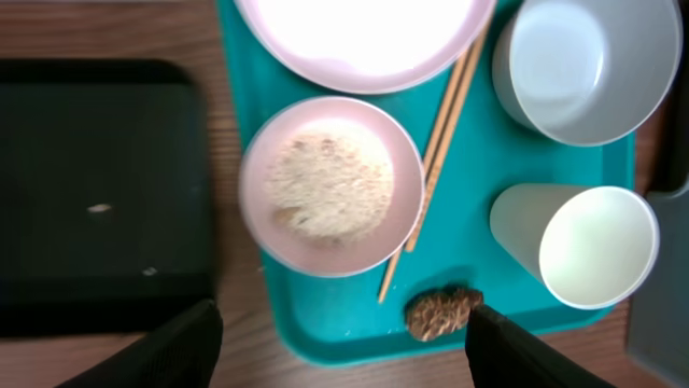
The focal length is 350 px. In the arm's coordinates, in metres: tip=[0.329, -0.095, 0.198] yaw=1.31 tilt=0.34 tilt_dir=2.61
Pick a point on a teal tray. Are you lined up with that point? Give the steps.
Teal tray: at (340, 330)
Where the gripper would land: (323, 208)
Offset right in the image: about 0.015 m
Offset up in the image: about -0.111 m
Image right, in the arm's axes = (cos(yaw), sin(yaw)) = (cos(1.31), sin(1.31)) = (0.258, 0.966)
Image up, in the arm's axes = (-sin(yaw), cos(yaw)) = (-0.966, 0.258)
Move = offset right * image right + offset up * image up = 0.015 * (0.258, 0.966) + (-0.111) * (-0.966, 0.258) = (0.111, -0.014) m
Goal = tip + move = (0.329, -0.095) + (0.111, -0.014) = (0.440, -0.109) m
Distance to move = sqrt(0.111^2 + (-0.014)^2) = 0.112 m
Lined up (within 0.02 m)? 0.112 >= 0.02, so no
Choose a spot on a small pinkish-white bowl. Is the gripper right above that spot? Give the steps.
Small pinkish-white bowl: at (342, 260)
Where the gripper would land: (323, 208)
Offset right in the image: about 0.012 m
Offset up in the image: about -0.035 m
Image right, in the arm's axes = (cos(yaw), sin(yaw)) = (cos(1.31), sin(1.31)) = (0.258, 0.966)
Image up, in the arm's axes = (-sin(yaw), cos(yaw)) = (-0.966, 0.258)
Move = offset right * image right + offset up * image up = 0.012 * (0.258, 0.966) + (-0.035) * (-0.966, 0.258) = (0.037, 0.003) m
Goal = tip + move = (0.329, -0.095) + (0.037, 0.003) = (0.366, -0.092) m
Distance to move = sqrt(0.037^2 + 0.003^2) = 0.037 m
Lined up (within 0.02 m)? 0.037 >= 0.02, so no
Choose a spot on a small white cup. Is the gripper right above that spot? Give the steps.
Small white cup: at (577, 232)
Where the gripper would land: (323, 208)
Offset right in the image: about 0.165 m
Offset up in the image: about -0.008 m
Image right, in the arm's axes = (cos(yaw), sin(yaw)) = (cos(1.31), sin(1.31)) = (0.258, 0.966)
Image up, in the arm's axes = (-sin(yaw), cos(yaw)) = (-0.966, 0.258)
Move = offset right * image right + offset up * image up = 0.165 * (0.258, 0.966) + (-0.008) * (-0.966, 0.258) = (0.050, 0.157) m
Goal = tip + move = (0.329, -0.095) + (0.050, 0.157) = (0.379, 0.062) m
Distance to move = sqrt(0.050^2 + 0.157^2) = 0.165 m
Lined up (within 0.02 m)? 0.165 >= 0.02, so no
